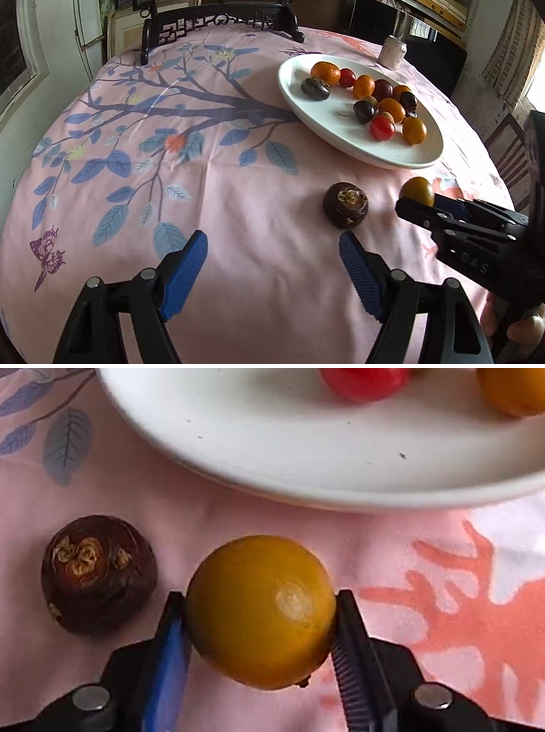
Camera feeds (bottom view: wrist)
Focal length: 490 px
For a two-finger grasp, how wide is the yellow-orange citrus fruit located at [260, 611]? Reply in plain English.
Answer: I'd put it at 3.4 cm.
Looking at this photo, is the dark brown fruit located at [98, 574] or the white plate located at [192, 409] farther from where the picture was taken? Reply in plain English.
Answer: The white plate is more distant.
What's the distance from my viewpoint to the yellow-orange citrus fruit located at [260, 611]? Reply in plain English.
Answer: The depth is 10.2 cm.
